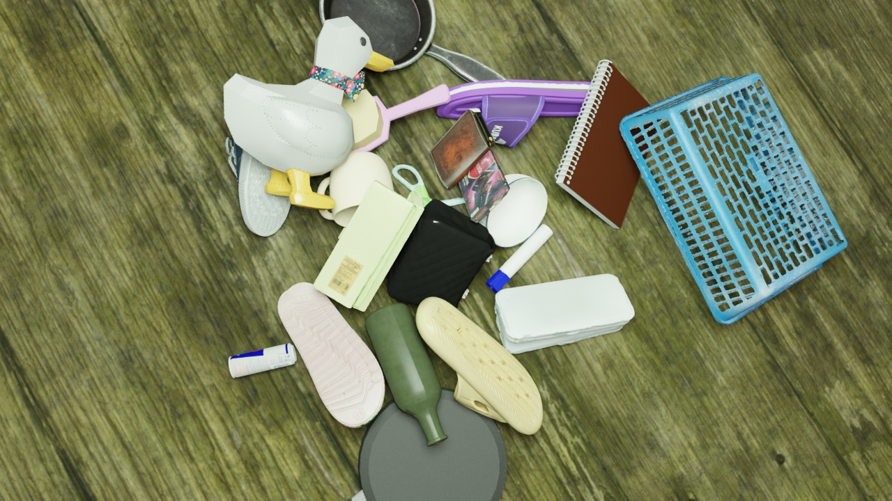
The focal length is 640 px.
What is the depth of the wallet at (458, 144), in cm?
98.5
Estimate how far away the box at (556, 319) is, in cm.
98.5
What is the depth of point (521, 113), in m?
0.97
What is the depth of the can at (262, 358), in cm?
95.5
